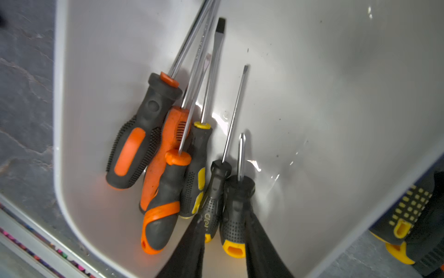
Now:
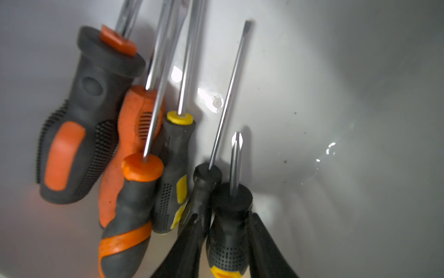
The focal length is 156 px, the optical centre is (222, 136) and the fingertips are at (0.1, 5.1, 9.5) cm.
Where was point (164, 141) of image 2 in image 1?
[191, 141]
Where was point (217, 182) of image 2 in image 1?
[228, 171]
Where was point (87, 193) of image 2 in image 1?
[134, 182]
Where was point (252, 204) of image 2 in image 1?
[254, 189]
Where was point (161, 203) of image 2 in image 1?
[187, 187]
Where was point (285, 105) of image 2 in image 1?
[273, 115]
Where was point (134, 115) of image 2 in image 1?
[174, 123]
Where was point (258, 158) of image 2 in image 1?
[257, 153]
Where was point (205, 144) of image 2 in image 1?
[218, 145]
